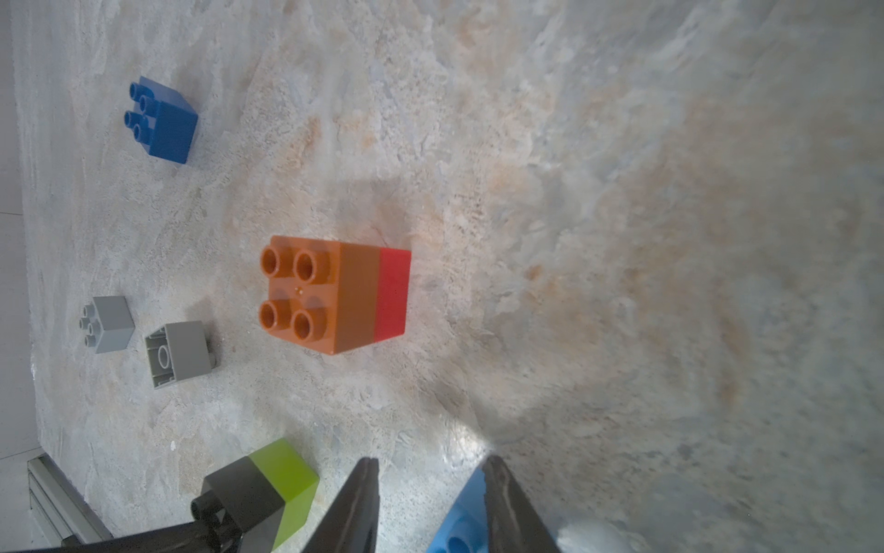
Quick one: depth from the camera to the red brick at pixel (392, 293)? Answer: 11.6 centimetres
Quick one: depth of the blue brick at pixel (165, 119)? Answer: 18.7 centimetres
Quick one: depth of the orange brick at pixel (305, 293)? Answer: 9.8 centimetres
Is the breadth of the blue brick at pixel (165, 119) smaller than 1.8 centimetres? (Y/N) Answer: N
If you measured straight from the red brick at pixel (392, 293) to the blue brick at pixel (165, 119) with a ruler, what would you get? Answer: 18.9 centimetres
